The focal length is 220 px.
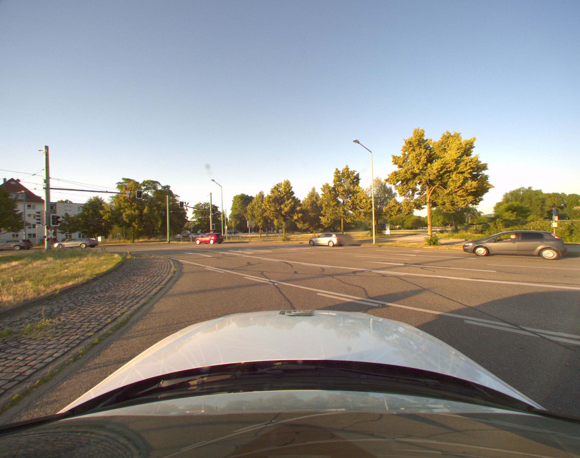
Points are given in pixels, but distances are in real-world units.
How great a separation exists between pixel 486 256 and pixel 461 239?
40.9ft

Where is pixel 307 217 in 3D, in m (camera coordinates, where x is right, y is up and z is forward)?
(2.00, 1.62, 33.47)

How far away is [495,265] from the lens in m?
9.11

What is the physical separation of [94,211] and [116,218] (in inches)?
481

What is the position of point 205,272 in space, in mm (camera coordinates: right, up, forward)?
(-3351, -1691, 8227)

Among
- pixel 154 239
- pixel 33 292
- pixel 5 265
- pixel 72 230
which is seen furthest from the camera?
pixel 154 239

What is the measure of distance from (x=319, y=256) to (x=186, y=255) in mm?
9227

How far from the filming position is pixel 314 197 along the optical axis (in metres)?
39.8

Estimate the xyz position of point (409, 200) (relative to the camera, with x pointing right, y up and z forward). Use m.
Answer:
(11.05, 2.59, 20.74)

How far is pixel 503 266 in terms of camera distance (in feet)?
29.3

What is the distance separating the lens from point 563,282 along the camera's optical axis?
20.0ft

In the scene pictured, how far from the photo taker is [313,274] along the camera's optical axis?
24.7ft

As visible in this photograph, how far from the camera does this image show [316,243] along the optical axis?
22.8 metres

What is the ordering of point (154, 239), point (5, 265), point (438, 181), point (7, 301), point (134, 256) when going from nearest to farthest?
1. point (7, 301)
2. point (5, 265)
3. point (134, 256)
4. point (438, 181)
5. point (154, 239)

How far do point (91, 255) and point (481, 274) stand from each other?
1941 cm

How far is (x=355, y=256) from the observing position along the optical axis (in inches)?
505

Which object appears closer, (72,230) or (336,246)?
(336,246)

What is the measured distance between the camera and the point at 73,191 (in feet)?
62.9

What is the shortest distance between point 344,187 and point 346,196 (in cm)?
187

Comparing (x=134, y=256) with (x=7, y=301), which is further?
(x=134, y=256)

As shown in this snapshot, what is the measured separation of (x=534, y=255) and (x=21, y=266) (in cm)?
2429

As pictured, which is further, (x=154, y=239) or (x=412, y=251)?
(x=154, y=239)

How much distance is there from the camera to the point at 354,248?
60.7ft
